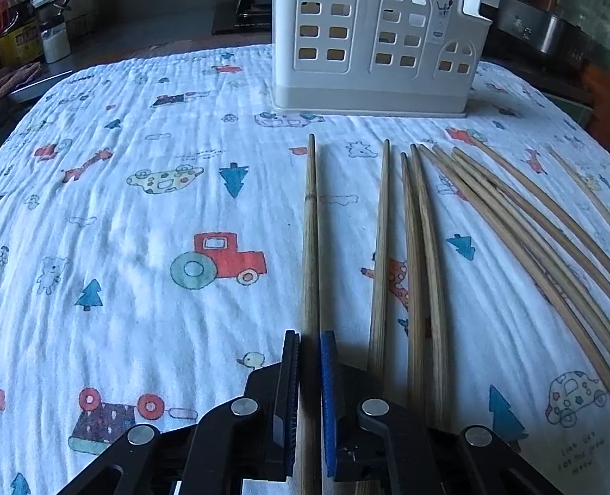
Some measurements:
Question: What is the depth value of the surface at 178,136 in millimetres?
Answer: 235 mm

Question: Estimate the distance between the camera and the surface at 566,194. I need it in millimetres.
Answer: 222 mm

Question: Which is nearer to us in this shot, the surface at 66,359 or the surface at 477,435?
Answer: the surface at 477,435

